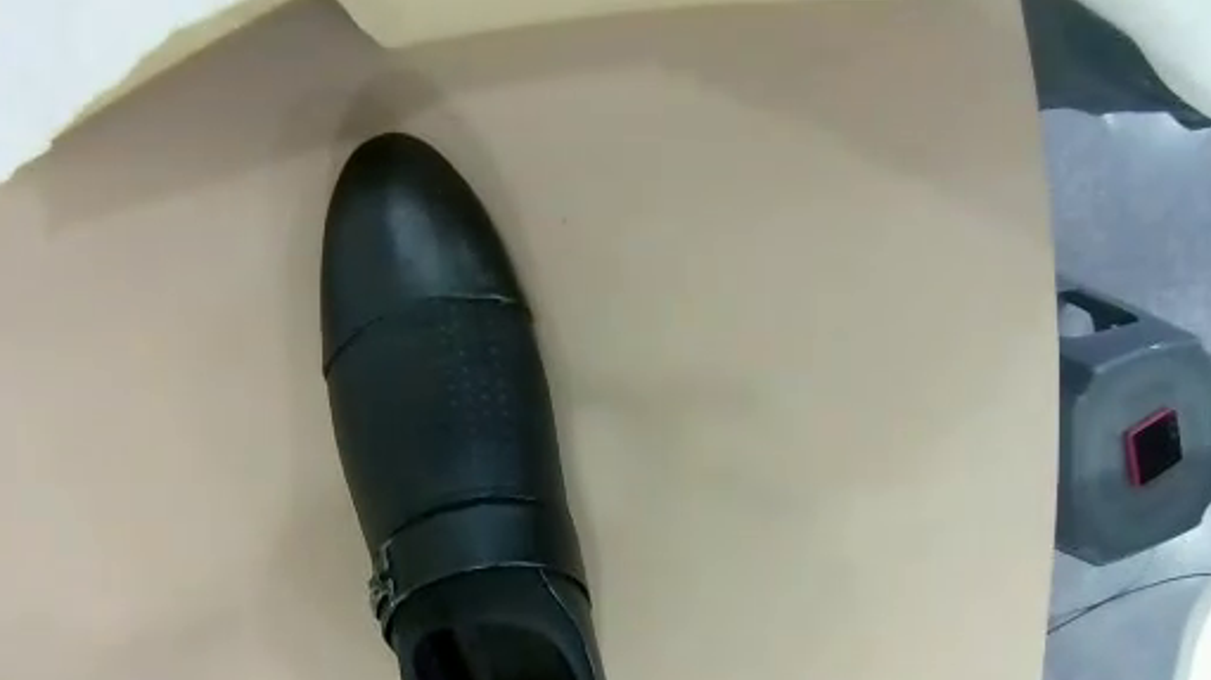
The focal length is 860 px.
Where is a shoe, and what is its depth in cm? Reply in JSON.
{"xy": [434, 363], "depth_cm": 29.3}
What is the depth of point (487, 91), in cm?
31.8
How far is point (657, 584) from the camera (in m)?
0.38
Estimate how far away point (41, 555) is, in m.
0.38
